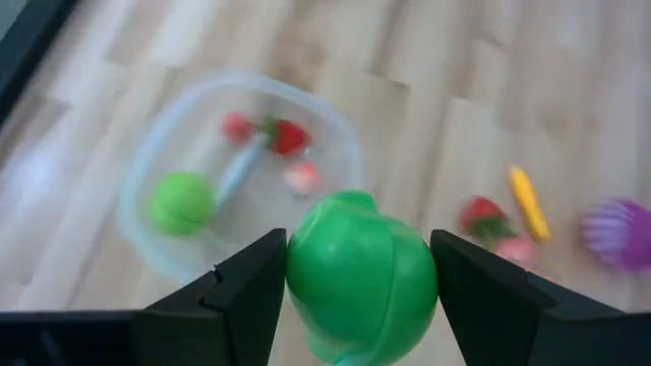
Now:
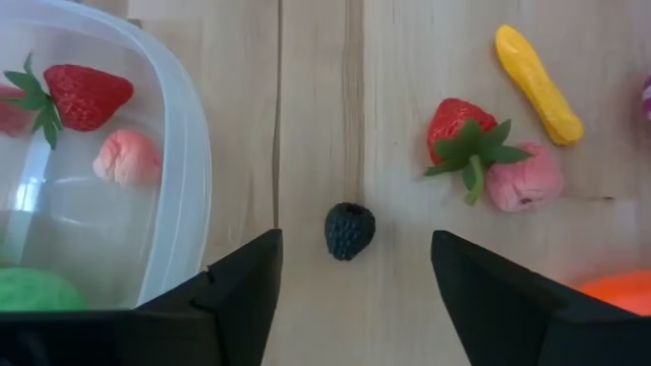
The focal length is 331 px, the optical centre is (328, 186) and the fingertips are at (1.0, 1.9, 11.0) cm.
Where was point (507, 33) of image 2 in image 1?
[515, 171]
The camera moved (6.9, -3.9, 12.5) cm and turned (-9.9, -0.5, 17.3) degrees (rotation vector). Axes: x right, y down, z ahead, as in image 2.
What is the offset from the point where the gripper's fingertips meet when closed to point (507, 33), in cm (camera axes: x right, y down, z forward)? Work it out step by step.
Match in image 1: (515, 171)
Lens distortion: small
With the camera's turn undone = (515, 171) rotated by (9.9, 0.5, -17.3) degrees = (504, 55)
Shift in y = 55 − 33 = 22 px
Pixels from centre = 55 − 186 = -131 px
Depth = (focal length × move down − pixels from centre × move ahead) / shift = (331 × (-3.9) − (-131) × 12.5) / 22 = (-1290.9 − (-1637.5)) / 22 = 346.6 / 22 = 15.8 cm
Right of the camera ≈ 8.6 cm
Down from the camera ≈ -7.5 cm
From the fingertips = (right, down, depth) − fingertips = (8.6, -7.5, 15.8) − (1.0, 1.9, 11.0) = (7.6, -9.4, 4.8) cm
Would the fingertips close on that exact spot? no
